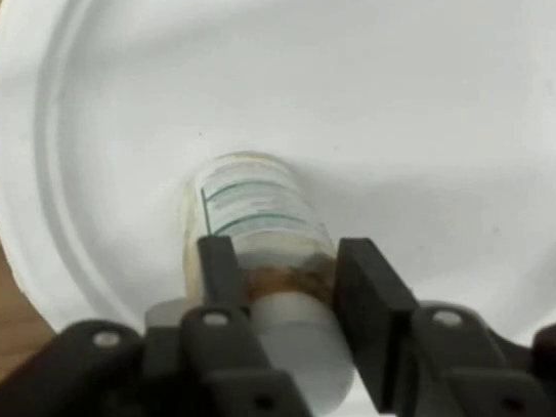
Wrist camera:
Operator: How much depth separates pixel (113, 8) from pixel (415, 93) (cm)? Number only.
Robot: 3.1
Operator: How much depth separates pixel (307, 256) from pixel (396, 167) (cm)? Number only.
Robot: 7.5
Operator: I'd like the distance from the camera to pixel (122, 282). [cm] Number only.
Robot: 25.1
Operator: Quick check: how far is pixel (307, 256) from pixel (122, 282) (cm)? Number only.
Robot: 9.8
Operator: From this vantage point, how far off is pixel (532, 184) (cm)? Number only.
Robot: 25.5
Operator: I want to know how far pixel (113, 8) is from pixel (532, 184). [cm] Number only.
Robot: 14.3
